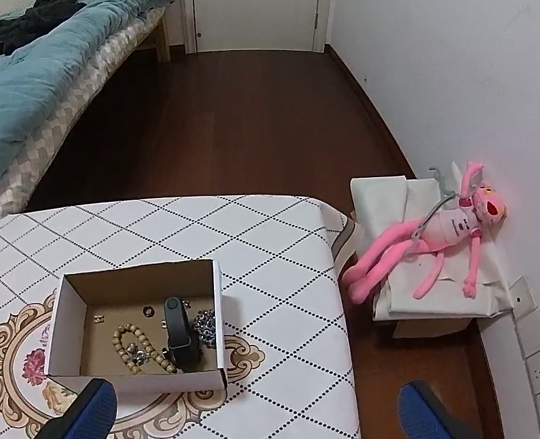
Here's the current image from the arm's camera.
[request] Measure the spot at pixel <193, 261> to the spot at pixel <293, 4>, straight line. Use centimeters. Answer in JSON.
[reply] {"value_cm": 208.9}
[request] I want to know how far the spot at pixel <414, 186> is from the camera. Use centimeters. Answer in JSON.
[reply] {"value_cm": 85.9}
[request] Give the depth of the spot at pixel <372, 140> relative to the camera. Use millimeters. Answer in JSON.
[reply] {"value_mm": 1412}
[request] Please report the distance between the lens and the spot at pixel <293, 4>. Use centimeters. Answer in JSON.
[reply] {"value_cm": 184.2}
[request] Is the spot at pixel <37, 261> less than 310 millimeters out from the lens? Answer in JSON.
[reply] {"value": false}
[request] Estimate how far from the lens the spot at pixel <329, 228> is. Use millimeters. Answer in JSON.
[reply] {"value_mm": 517}
